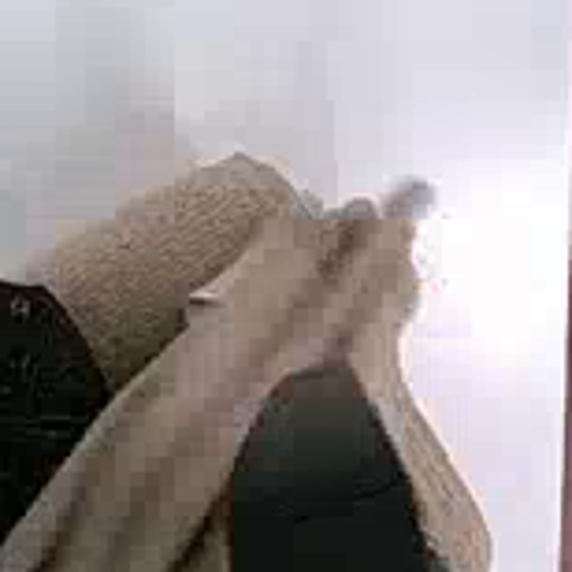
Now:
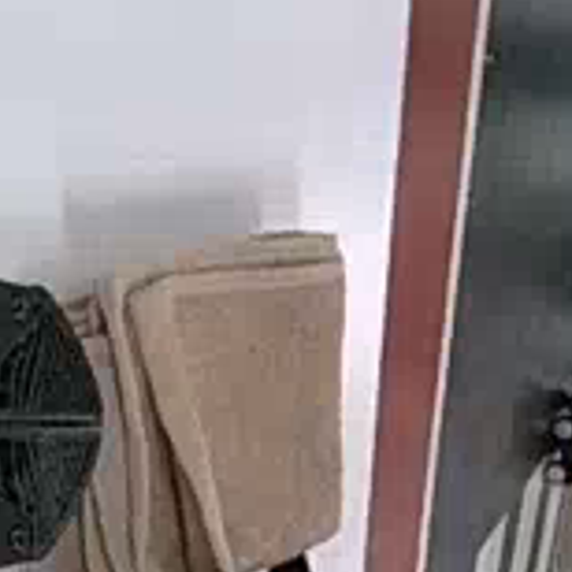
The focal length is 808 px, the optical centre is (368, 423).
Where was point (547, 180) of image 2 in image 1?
out of view
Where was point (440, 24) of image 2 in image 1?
out of view
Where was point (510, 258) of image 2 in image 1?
out of view
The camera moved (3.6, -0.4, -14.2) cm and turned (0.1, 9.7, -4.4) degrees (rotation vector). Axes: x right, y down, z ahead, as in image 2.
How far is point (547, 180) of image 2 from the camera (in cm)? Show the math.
Same point in image 1: out of view, so can't triangulate
Depth: about 421.1 cm
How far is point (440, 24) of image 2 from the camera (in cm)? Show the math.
Same point in image 1: out of view, so can't triangulate
Depth: about 260.7 cm
